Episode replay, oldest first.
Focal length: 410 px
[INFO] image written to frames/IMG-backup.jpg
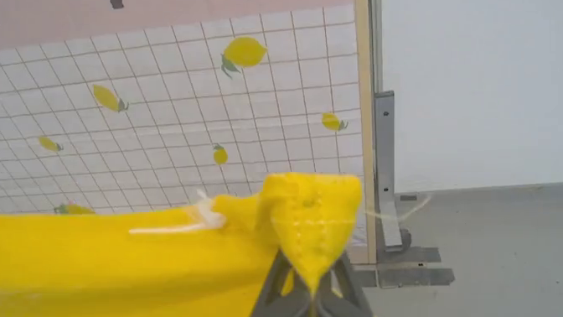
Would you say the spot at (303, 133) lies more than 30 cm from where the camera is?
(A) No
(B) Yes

(B)

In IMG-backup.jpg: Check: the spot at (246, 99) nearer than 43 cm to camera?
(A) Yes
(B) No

(B)

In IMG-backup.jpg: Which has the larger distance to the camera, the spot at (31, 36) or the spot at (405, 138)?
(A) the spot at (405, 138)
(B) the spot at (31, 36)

(A)

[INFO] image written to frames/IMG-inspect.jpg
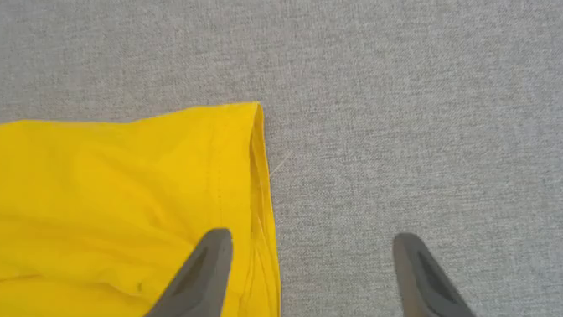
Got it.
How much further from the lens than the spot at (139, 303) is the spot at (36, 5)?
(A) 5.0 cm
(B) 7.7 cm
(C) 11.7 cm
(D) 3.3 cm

(A)

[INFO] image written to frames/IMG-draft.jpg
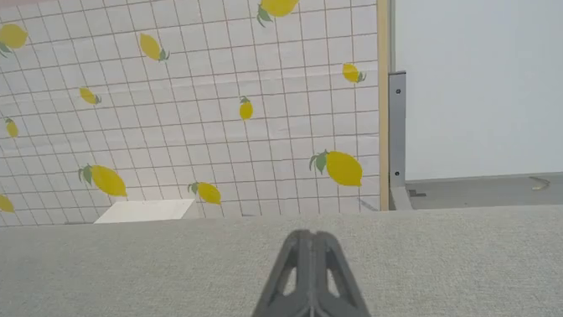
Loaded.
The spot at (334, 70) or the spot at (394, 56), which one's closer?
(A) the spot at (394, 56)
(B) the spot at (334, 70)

(B)

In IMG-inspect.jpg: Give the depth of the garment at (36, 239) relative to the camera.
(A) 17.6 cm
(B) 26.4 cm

(A)

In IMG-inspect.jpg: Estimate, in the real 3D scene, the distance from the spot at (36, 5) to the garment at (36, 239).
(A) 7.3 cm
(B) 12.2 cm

(B)

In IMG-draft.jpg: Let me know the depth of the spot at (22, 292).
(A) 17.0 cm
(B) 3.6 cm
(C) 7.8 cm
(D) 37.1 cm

(D)

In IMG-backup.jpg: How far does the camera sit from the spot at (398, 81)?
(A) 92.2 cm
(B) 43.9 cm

(A)

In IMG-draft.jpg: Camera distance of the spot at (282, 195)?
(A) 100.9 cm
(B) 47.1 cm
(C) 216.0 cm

(A)

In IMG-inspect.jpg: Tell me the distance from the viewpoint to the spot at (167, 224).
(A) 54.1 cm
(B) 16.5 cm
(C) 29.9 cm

(B)

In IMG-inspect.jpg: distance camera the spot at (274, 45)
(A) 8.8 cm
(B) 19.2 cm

(B)

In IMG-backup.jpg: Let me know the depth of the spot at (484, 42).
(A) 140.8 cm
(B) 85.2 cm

(B)

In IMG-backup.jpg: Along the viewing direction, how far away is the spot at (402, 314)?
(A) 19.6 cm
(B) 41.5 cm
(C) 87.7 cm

(C)

